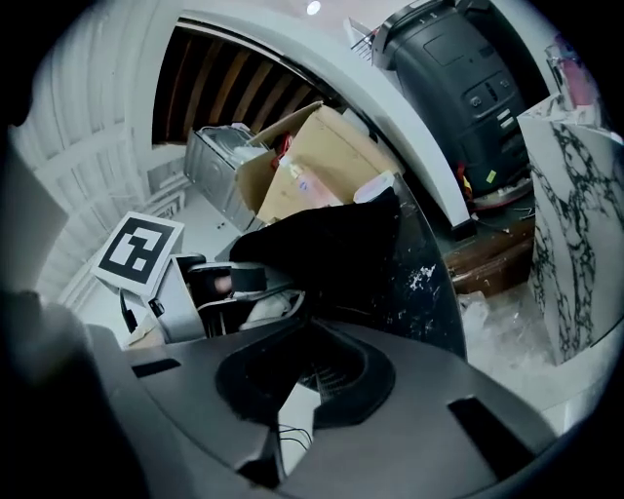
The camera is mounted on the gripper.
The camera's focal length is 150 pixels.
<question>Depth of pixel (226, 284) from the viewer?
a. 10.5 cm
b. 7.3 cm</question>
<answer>a. 10.5 cm</answer>
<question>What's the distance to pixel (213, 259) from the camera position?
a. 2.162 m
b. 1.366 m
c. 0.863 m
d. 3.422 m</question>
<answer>a. 2.162 m</answer>
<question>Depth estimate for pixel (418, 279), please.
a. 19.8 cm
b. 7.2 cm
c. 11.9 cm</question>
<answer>c. 11.9 cm</answer>
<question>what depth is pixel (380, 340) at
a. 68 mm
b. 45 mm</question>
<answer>a. 68 mm</answer>
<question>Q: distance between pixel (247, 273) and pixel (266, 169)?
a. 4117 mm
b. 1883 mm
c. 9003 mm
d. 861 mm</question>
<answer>d. 861 mm</answer>
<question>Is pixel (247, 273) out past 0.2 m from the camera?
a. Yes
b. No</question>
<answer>b. No</answer>
